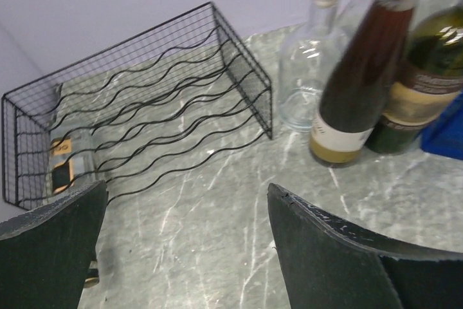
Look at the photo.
Which way must the camera pan, right or left, for the rack at pixel x=152, y=101 to leave the frame without ever passing the middle?
right
Turn this picture through a half turn: is the bottle at pixel x=354, y=96 then on the right or left of it?
left
Suppose the right side of the image were blacked out. Would the part of the rack at pixel x=152, y=101 be hidden?
no
